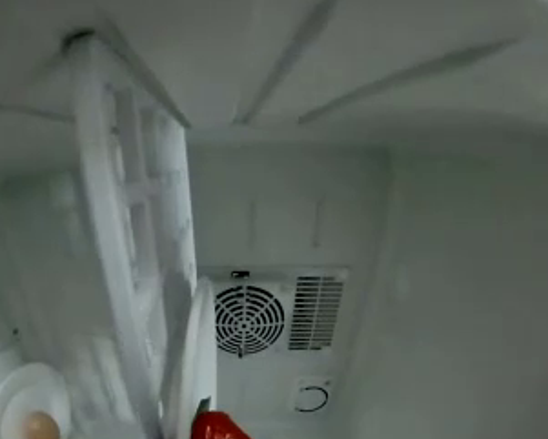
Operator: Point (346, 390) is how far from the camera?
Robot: The distance from the camera to point (346, 390) comes out to 0.290 m.
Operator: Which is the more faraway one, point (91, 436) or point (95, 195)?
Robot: Seen from the camera, of point (91, 436) and point (95, 195) the further one is point (91, 436).
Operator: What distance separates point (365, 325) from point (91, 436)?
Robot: Taking depth into account, point (365, 325) and point (91, 436) are 0.366 m apart.
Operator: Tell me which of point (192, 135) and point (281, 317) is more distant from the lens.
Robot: Between point (192, 135) and point (281, 317), the one lying at greater depth is point (281, 317).
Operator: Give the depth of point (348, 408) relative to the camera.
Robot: The estimated depth of point (348, 408) from the camera is 0.281 m.
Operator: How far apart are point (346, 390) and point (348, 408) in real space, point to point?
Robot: Measured point to point, point (346, 390) and point (348, 408) are 0.022 m apart.
